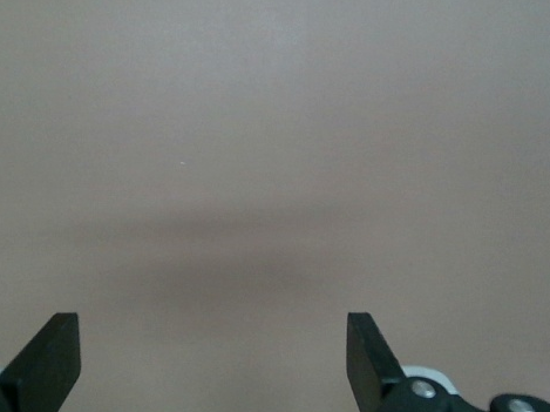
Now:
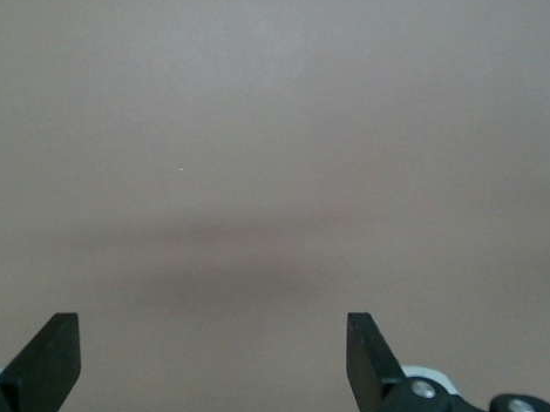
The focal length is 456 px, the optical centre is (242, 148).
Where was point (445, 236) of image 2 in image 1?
[447, 231]
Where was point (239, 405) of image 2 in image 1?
[241, 402]
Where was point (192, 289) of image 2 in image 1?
[193, 285]
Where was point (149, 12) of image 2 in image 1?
[148, 4]
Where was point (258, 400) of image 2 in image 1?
[260, 397]
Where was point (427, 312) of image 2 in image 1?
[429, 308]
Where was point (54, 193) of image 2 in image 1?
[52, 189]
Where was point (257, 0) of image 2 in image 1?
out of view
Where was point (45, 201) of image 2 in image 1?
[43, 197]
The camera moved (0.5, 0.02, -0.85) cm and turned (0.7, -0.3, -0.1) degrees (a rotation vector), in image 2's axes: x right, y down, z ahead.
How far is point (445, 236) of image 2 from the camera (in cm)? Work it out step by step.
In image 1: (447, 231)
Lens distortion: small
Without the rotation = (447, 231) rotated by (-0.7, 0.3, 0.1) degrees = (450, 237)
Shift in x = 450 - 445 = 5 px, too small to triangulate
Estimated depth: about 64.6 cm
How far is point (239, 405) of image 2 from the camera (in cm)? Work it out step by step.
In image 1: (241, 402)
Lens distortion: small
Without the rotation = (241, 402) rotated by (-0.7, 0.3, 0.1) degrees = (243, 409)
Shift in x = 243 - 239 = 4 px, too small to triangulate
Estimated depth: about 65.0 cm
